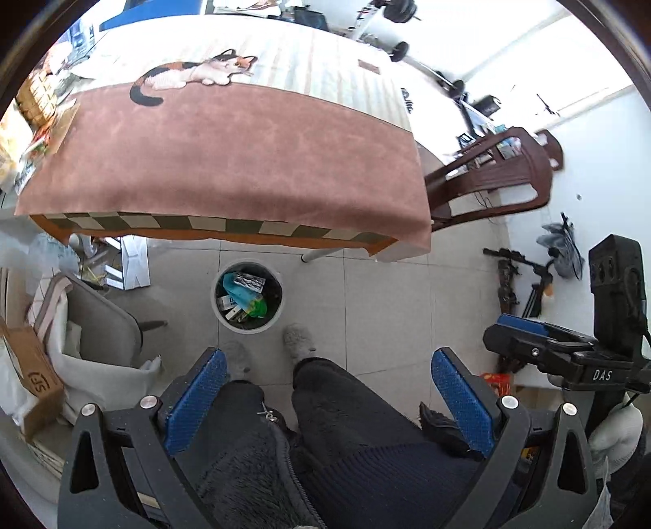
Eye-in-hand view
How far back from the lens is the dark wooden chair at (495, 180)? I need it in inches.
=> About 33.5 inches.
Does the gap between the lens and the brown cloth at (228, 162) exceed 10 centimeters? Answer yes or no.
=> yes
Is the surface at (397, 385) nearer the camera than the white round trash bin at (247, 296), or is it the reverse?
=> The white round trash bin at (247, 296), it seems.
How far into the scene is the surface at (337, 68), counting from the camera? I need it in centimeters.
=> Roughly 47.7 centimeters from the viewpoint.
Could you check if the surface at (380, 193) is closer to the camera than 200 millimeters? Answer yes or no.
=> no
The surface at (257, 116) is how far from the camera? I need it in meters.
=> Maybe 0.374 meters.
